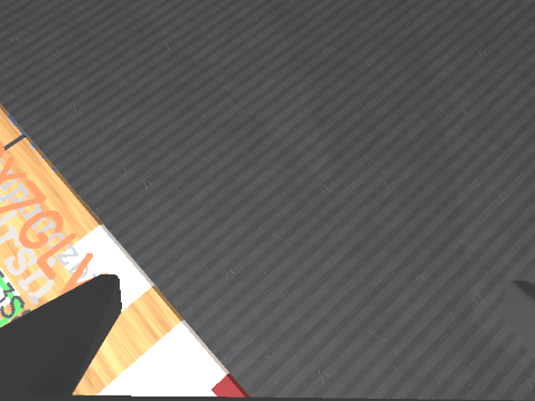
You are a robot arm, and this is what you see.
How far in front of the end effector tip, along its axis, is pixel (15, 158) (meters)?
~0.200 meters.

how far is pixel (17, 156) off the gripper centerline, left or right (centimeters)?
Left: 18.3 centimeters.

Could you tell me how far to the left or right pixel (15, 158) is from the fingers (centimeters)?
Left: 18.4 centimeters.

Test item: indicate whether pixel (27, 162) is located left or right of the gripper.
Left.

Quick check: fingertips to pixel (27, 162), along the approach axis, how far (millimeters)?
~197 millimeters.

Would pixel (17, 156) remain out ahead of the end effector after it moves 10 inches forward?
No.

